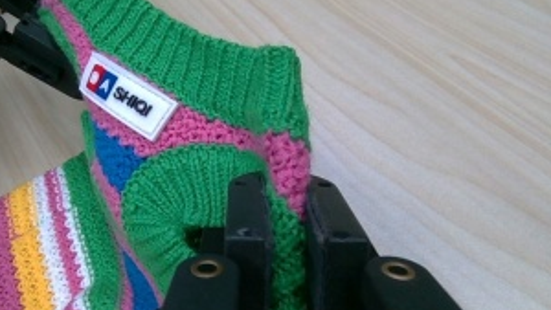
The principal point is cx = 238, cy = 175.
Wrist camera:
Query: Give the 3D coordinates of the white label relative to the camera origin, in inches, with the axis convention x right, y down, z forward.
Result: (-1.8, -1.3, 5.8)
